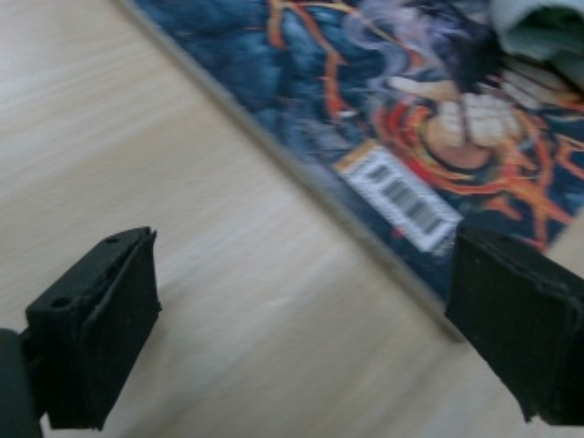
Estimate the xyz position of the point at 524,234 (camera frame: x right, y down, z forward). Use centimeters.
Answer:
(7.3, 0.5, 12.8)

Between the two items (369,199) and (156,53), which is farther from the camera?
(156,53)

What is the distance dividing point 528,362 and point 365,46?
0.428 ft

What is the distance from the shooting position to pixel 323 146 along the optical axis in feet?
0.434

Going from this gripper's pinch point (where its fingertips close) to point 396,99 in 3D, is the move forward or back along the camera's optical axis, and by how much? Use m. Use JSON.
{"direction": "forward", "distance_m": 0.034}

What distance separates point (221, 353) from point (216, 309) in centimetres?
1.2

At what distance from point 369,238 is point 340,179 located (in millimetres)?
21

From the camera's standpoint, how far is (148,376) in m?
0.101

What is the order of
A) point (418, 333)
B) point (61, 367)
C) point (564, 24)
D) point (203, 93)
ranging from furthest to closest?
1. point (564, 24)
2. point (203, 93)
3. point (418, 333)
4. point (61, 367)

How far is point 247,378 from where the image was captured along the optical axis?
10.4cm

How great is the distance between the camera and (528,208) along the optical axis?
13.3 centimetres

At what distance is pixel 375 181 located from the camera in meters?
0.129

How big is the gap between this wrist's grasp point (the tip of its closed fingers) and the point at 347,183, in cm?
2.7

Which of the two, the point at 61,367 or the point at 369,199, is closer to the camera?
the point at 61,367

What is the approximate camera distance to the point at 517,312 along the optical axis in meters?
0.072

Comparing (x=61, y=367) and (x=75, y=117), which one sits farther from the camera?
(x=75, y=117)

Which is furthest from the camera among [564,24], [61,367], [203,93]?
[564,24]

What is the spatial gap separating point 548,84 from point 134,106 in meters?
0.164

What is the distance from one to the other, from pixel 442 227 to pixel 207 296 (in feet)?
0.245

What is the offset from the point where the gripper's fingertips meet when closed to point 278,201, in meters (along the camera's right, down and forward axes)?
(-0.008, -0.013, 0.017)

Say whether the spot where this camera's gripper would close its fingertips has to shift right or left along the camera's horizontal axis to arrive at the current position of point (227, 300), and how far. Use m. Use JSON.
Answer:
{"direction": "left", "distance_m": 0.022}

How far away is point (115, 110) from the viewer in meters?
0.137

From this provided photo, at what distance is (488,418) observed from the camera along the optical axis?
0.109 metres

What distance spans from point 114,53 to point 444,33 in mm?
136

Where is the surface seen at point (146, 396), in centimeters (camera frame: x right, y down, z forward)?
(-3.7, 4.5, 9.9)

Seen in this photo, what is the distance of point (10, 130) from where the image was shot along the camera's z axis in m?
0.127

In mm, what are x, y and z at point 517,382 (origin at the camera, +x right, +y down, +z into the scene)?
(40, 29, 72)
